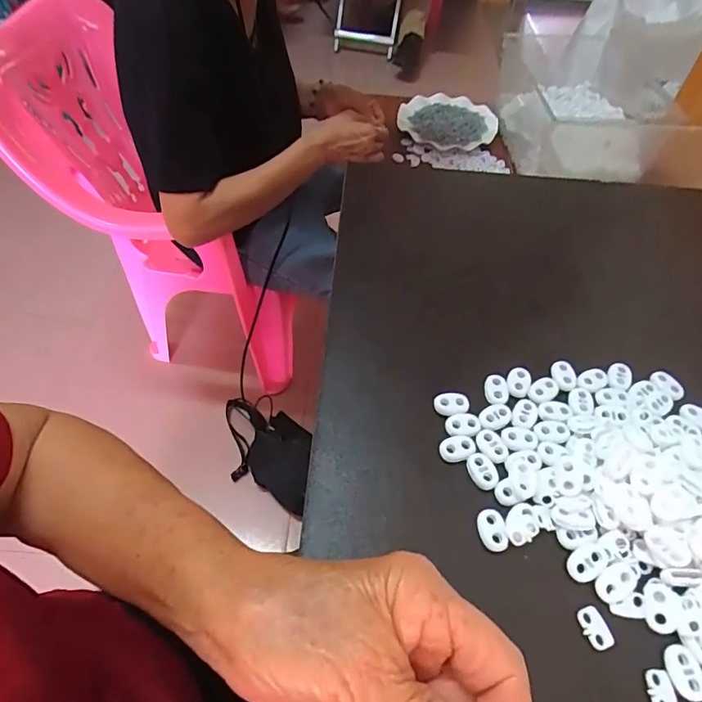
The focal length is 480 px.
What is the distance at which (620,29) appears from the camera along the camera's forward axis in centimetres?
116.1

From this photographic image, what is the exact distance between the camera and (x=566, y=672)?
23.4 centimetres

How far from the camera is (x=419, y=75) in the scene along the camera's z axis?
2409 mm

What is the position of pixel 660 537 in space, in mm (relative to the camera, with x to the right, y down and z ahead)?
(165, 99, 257)

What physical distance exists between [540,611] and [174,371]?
3.912 ft

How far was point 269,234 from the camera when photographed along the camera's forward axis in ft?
3.07

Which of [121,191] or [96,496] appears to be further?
[121,191]

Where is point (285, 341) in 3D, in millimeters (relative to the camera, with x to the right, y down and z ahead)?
(-155, -22, 1152)

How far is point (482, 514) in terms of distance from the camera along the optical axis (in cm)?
27.5

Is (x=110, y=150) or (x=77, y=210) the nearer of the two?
(x=77, y=210)

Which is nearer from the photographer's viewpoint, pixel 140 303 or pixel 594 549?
pixel 594 549

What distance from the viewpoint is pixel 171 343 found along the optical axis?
1.33 meters

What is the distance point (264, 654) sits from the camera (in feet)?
0.54

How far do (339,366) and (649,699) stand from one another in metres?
0.24

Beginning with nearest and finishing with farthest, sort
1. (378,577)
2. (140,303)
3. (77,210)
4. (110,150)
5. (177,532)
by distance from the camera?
(378,577), (177,532), (77,210), (110,150), (140,303)

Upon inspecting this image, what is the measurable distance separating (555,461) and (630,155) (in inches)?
26.32

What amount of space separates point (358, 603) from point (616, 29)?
144.9 centimetres

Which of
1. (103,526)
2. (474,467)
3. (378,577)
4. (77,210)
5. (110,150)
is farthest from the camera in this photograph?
(110,150)

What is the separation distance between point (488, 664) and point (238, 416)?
101.6cm

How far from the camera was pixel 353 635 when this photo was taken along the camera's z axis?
0.538 feet

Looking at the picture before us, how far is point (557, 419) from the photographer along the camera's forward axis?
31.0 centimetres

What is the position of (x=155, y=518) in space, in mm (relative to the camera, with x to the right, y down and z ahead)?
(-91, 78, 225)

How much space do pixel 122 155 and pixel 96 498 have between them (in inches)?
39.28
